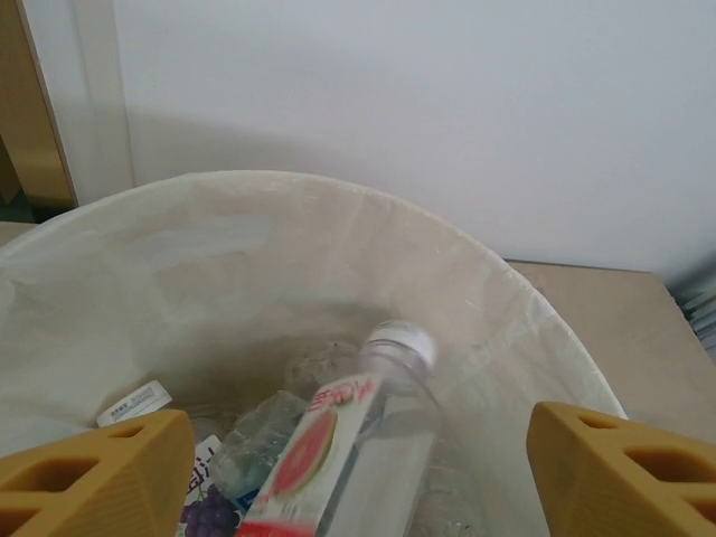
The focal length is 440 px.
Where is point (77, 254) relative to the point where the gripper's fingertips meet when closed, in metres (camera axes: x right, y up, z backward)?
(-0.109, 0.039, -0.075)

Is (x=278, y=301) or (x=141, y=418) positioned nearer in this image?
(x=141, y=418)

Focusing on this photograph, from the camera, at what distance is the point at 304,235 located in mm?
235

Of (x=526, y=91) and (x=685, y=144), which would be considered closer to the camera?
(x=526, y=91)

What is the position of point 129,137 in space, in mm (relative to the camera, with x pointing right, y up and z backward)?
(-226, 129, -436)

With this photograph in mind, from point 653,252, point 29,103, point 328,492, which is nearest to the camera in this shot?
point 328,492

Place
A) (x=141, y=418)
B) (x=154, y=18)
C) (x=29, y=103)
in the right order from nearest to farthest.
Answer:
(x=141, y=418), (x=154, y=18), (x=29, y=103)

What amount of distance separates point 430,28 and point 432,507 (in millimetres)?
365

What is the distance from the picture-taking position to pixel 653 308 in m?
0.719

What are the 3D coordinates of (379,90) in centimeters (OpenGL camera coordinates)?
(2.5, 17.0, -42.2)

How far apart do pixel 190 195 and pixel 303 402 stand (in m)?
0.136

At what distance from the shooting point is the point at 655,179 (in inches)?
22.55

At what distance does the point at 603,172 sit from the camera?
0.551 m

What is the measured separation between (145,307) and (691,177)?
676mm

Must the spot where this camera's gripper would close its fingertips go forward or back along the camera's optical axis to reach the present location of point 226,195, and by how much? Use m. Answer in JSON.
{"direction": "forward", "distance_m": 0.107}

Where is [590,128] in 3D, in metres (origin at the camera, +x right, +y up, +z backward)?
(0.267, 0.155, -0.488)

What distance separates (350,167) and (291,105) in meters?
0.102

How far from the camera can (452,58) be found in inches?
15.82

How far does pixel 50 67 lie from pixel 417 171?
37.1cm

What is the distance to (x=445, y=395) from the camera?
0.902 feet

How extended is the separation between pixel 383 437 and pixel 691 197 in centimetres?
65.6

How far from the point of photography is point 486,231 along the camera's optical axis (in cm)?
62.4

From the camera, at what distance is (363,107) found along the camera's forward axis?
0.436 m

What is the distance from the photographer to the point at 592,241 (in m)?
0.676

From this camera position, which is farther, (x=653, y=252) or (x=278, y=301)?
(x=653, y=252)

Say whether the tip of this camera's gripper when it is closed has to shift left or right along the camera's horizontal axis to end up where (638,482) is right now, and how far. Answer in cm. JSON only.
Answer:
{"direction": "right", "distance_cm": 3.8}

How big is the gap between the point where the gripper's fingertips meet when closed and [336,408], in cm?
10.6
